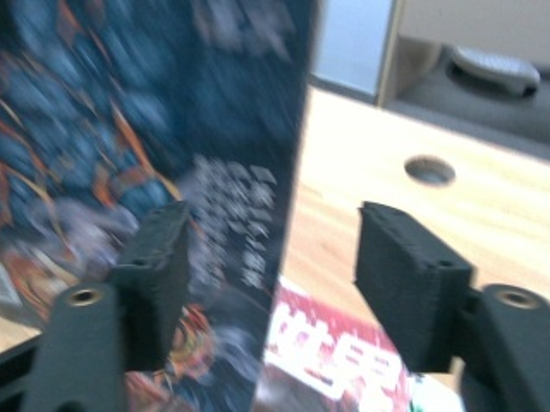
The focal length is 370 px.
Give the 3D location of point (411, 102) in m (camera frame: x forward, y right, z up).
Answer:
(1.690, 0.592, 0.455)

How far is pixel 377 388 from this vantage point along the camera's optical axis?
212mm

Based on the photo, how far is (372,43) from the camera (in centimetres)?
151.9

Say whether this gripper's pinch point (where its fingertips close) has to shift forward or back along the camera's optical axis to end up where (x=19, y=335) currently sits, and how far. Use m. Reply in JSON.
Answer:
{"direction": "forward", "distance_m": 0.144}

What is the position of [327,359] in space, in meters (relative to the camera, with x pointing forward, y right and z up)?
(0.225, 0.031, -0.092)

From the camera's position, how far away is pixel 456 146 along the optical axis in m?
0.431

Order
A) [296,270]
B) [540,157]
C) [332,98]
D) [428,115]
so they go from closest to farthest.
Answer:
[296,270] < [332,98] < [540,157] < [428,115]

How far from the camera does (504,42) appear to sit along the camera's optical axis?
1260mm

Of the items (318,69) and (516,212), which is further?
(318,69)

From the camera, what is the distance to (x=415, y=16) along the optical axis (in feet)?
4.569

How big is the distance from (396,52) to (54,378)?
1.689m

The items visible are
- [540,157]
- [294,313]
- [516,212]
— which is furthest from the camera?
[540,157]

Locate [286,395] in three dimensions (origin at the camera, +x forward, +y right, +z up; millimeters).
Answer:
(210, 6, -107)

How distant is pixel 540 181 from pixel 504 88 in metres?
1.651

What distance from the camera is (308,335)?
0.774 ft

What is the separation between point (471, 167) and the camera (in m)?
0.403

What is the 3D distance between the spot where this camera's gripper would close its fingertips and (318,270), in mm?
200

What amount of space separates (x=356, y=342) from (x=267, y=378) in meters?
0.059

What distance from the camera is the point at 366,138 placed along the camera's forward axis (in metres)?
0.444

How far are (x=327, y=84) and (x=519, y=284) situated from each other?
157.6 cm

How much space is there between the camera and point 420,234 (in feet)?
0.287

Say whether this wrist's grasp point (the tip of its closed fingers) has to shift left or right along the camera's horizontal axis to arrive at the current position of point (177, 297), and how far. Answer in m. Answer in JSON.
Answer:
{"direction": "left", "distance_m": 0.021}

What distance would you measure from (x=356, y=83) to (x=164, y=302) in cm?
171.9

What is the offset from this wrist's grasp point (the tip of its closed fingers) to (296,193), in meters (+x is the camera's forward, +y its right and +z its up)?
(0.262, 0.022, 0.021)

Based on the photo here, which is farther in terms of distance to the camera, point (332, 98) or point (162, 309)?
point (332, 98)

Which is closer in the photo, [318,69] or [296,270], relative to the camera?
[296,270]

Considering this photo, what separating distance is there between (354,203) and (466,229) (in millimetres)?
96
